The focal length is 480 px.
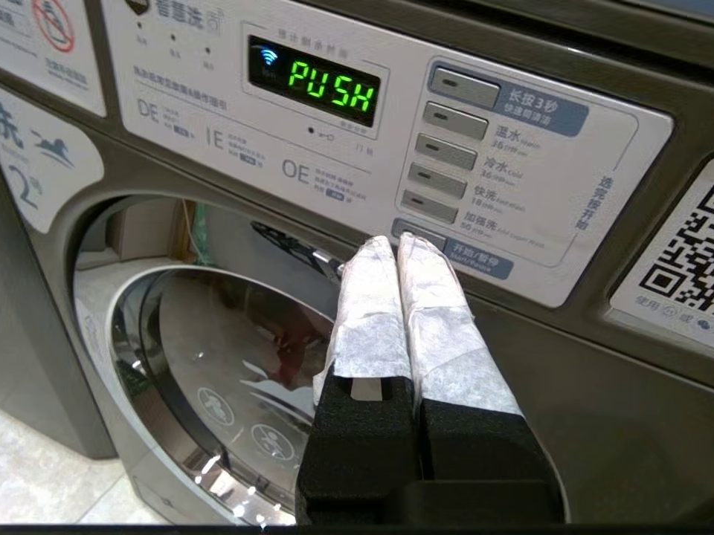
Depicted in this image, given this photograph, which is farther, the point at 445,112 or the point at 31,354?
the point at 31,354

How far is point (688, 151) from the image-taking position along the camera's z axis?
0.569 ft

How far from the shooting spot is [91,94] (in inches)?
11.42

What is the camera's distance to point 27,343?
27.54 inches

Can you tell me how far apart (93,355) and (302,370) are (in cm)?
30.9

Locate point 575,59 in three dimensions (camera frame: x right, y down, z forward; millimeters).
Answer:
(77, -73, 170)

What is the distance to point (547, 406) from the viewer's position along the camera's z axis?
0.927ft

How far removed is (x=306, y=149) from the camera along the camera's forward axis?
0.24 m

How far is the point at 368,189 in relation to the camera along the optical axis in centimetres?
23.8

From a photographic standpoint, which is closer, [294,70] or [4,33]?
[294,70]

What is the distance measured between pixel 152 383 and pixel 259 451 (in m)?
0.15

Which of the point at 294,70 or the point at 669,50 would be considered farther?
the point at 294,70

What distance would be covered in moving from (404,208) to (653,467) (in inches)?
8.37

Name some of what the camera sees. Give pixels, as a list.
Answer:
- lowest button (427, 237)

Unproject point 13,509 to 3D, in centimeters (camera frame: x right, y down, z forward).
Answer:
(-64.5, 45.4, 89.7)

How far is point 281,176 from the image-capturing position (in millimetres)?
257

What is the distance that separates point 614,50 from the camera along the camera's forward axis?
169mm

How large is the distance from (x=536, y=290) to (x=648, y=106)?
9.5 cm
